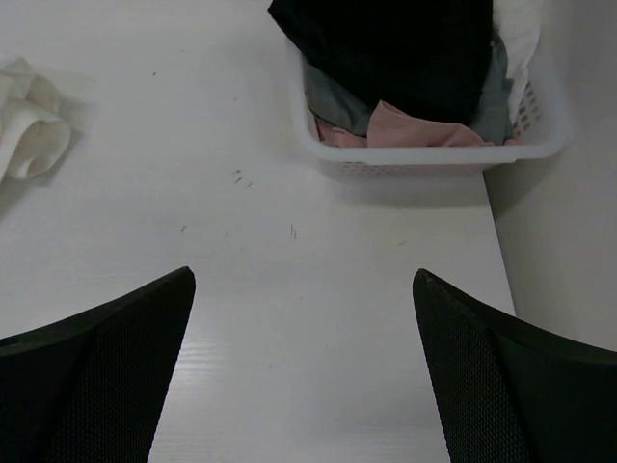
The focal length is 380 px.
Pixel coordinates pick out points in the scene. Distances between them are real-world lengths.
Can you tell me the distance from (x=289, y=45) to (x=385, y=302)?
0.276 meters

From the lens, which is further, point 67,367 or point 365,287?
point 365,287

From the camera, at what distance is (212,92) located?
18.45 inches

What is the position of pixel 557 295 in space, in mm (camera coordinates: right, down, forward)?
(247, 69, 385)

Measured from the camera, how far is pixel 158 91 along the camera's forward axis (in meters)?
0.464

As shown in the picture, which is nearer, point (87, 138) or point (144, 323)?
point (144, 323)

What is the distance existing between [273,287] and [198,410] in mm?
131

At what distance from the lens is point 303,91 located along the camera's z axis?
355 mm

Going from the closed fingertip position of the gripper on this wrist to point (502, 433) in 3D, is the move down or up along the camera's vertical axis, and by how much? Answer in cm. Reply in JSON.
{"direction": "down", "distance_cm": 2.3}

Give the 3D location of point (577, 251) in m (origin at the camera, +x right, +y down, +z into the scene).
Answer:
(0.248, 0.021, 0.357)

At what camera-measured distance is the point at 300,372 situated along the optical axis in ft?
1.187

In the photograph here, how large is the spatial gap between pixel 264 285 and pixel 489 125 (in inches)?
11.05

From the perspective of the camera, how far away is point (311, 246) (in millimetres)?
407

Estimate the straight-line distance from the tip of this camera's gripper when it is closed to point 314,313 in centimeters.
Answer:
24.3

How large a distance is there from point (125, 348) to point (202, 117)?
403mm

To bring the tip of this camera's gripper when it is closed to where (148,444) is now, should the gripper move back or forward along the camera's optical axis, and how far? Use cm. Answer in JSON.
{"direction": "back", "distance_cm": 3.7}

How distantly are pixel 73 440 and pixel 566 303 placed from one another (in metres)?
0.421

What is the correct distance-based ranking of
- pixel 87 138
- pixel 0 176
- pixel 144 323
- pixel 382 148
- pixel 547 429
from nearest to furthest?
pixel 547 429 → pixel 144 323 → pixel 382 148 → pixel 0 176 → pixel 87 138

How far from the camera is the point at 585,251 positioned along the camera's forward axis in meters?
0.348

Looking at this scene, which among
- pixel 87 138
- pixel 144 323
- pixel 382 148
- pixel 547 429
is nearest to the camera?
pixel 547 429

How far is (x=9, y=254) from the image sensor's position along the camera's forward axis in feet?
1.241

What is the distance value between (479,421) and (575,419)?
0.114 feet

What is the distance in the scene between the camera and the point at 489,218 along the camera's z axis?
0.438 metres

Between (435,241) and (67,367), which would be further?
(435,241)

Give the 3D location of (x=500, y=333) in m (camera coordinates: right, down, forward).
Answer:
(0.041, 0.024, 0.085)

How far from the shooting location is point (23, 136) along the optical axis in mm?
383

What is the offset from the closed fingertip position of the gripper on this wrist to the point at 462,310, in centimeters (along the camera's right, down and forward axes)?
(4.4, 0.3, -4.9)
